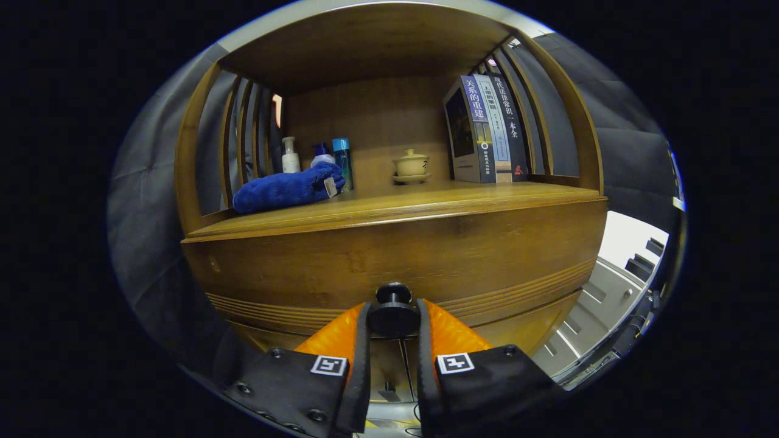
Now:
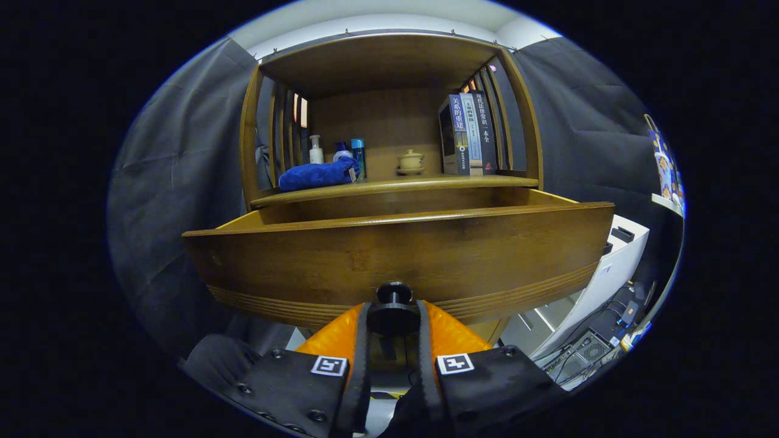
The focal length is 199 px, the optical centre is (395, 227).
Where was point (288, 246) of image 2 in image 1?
moved
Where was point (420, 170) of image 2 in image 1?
[425, 176]
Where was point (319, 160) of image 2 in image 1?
[293, 169]
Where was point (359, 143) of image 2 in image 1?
[342, 144]
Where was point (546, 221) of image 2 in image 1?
moved
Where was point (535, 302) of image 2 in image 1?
moved
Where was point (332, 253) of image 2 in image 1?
moved
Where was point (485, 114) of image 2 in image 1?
[509, 101]
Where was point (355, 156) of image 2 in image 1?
[337, 160]
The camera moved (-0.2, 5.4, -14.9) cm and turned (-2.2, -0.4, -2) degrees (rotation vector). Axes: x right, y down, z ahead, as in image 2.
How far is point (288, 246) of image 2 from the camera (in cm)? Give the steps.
In image 1: it moved, so can't triangulate
Depth by eye: about 14.3 cm
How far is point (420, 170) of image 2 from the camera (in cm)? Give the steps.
In image 1: (425, 176)
Lens distortion: too large to triangulate
Depth by eye: about 57.5 cm
